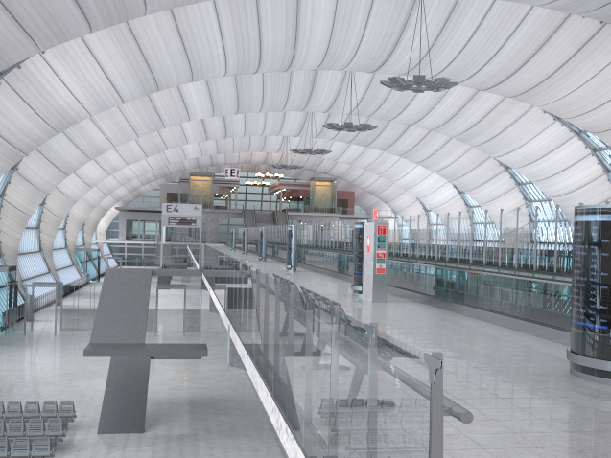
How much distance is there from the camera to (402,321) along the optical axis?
14.9 meters

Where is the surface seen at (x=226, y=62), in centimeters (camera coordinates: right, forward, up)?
(-444, 4871, 944)

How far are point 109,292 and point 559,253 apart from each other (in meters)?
18.7

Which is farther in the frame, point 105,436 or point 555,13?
point 555,13

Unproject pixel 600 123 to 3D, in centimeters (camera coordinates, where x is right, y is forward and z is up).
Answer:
(1887, 5336, 677)

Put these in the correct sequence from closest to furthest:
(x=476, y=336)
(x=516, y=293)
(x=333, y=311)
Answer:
(x=333, y=311) → (x=476, y=336) → (x=516, y=293)

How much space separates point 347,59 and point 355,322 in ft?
156

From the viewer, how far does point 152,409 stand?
31094mm

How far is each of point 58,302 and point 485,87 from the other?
29696 millimetres

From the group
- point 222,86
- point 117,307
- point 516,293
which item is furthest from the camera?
point 222,86

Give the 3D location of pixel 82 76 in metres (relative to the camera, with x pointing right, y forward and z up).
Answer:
(-11.56, 45.21, 7.97)

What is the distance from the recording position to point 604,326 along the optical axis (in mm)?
8691

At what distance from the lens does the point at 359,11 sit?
149 feet

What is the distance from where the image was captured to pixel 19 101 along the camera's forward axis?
147 feet

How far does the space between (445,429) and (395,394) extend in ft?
10.9

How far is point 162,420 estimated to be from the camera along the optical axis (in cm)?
2939

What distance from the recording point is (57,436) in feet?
84.2

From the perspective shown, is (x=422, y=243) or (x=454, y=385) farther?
(x=422, y=243)

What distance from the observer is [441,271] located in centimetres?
1827

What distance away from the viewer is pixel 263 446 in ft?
85.3

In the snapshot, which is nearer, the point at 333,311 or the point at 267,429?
the point at 333,311

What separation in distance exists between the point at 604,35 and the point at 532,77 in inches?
210

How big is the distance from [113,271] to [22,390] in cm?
666
